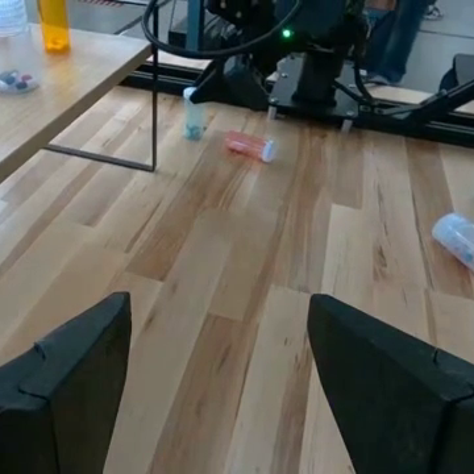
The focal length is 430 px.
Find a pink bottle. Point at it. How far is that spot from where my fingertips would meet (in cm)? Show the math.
Where the fingertips would meet: pixel (229, 315), depth ≈ 11.0 cm
Pink bottle: pixel (252, 145), depth ≈ 53.4 cm
Ahead = object depth - fingertip depth = 53.4 - 11.0 = 42.4 cm
Right of the fingertips ≈ 6.8 cm
Down from the fingertips ≈ -13.8 cm
Straight-line distance = sqrt(ahead^2 + right^2 + down^2) = sqrt(42.4^2 + 6.8^2 + (-13.8)^2) = 45.1 cm
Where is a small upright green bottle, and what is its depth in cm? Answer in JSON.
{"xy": [194, 119], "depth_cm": 54.8}
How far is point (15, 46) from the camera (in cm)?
29.5
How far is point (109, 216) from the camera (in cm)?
43.4
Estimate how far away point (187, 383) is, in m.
0.30
